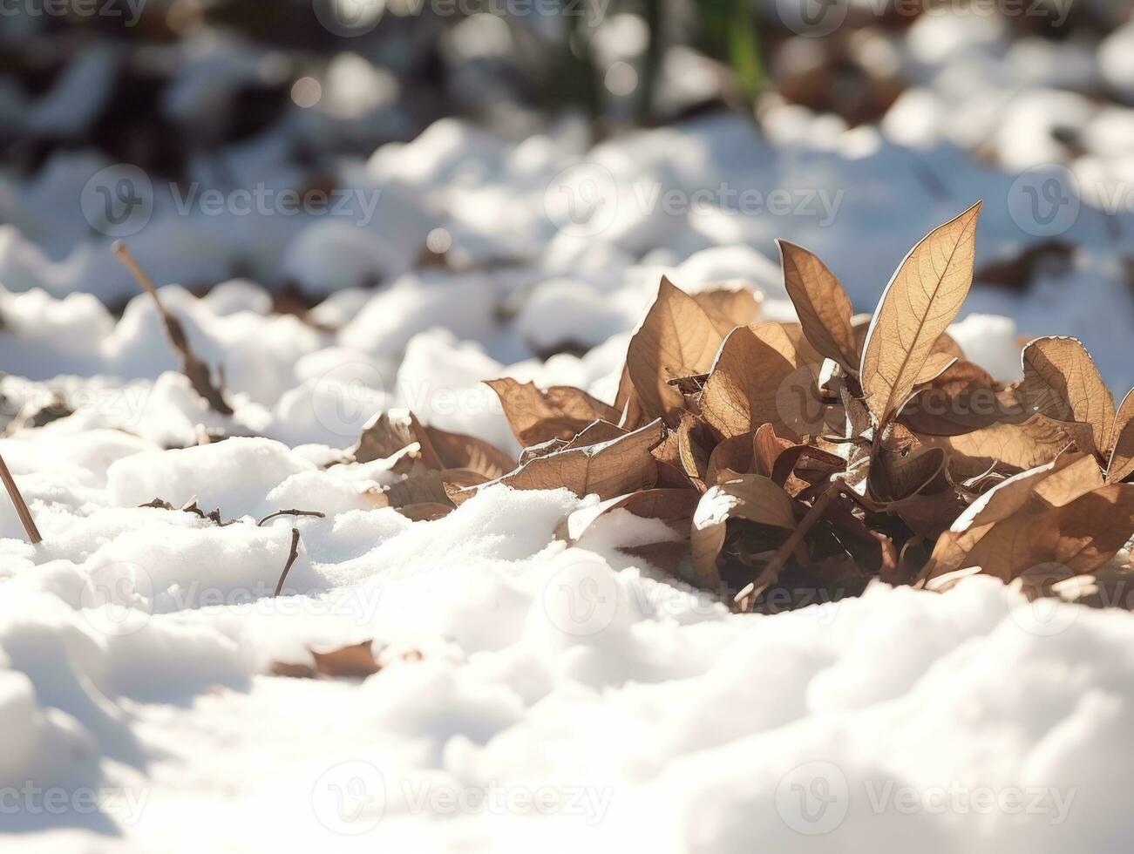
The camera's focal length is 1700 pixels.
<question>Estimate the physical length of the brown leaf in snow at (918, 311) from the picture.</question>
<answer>7.1 centimetres.</answer>
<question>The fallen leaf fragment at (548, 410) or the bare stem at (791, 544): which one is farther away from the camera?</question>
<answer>The fallen leaf fragment.</answer>
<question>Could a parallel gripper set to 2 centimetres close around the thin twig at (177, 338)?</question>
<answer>Yep.</answer>
